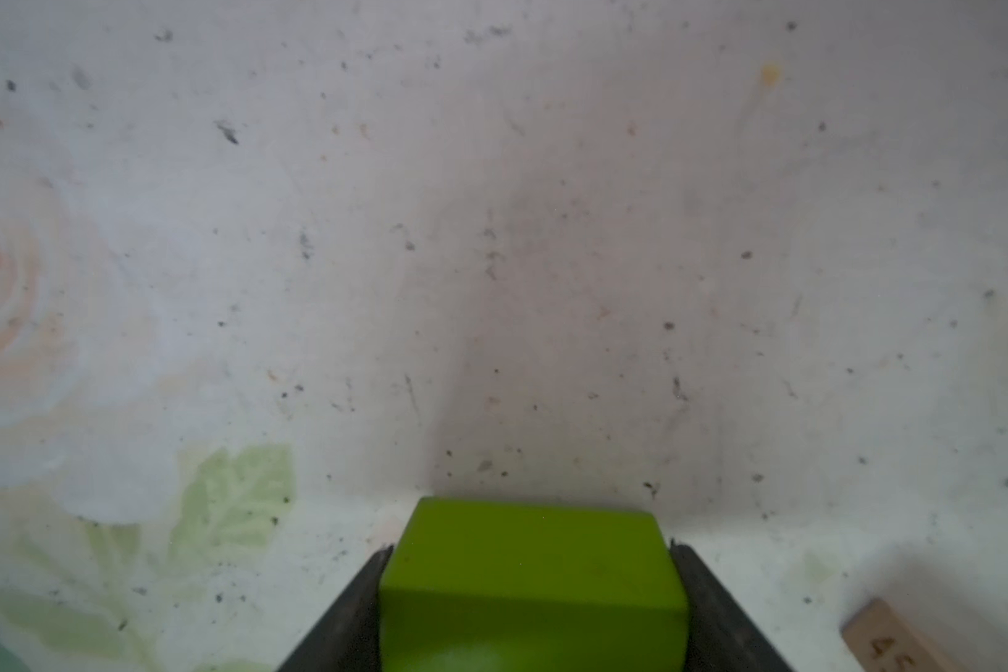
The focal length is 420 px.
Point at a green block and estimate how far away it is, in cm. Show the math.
Location: (520, 593)
Opposite edges: (379, 590), (683, 590)
Span in pixels = 683 - 379 = 304 px
Actual span ≈ 5.8 cm
Distance = focal length × actual span / span in pixels = 420 × 5.8 / 304 = 8.0 cm
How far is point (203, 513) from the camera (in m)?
0.12
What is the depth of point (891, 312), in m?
0.10
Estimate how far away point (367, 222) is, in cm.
10.3
